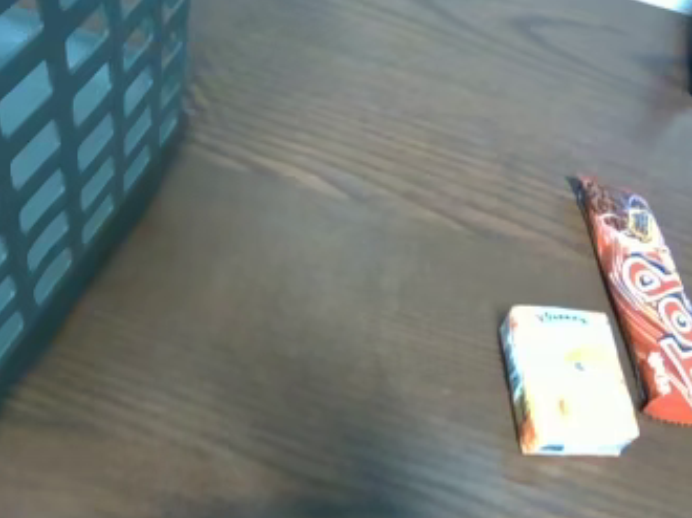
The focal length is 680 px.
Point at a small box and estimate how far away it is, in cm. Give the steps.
Position in the image: (565, 374)
Opposite edges: (556, 308), (582, 453)
Apparent size = sqrt((582 - 556)^2 + (453 - 308)^2) = 147 px
Actual size: about 7.5 cm
Distance = focal length * actual size / apparent size = 680 * 7.5 / 147 = 34.7 cm
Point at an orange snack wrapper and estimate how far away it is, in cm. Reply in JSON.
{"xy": [653, 309], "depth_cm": 37.5}
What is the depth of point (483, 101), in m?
0.469
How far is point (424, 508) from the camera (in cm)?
30.5
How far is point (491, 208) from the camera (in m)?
0.414
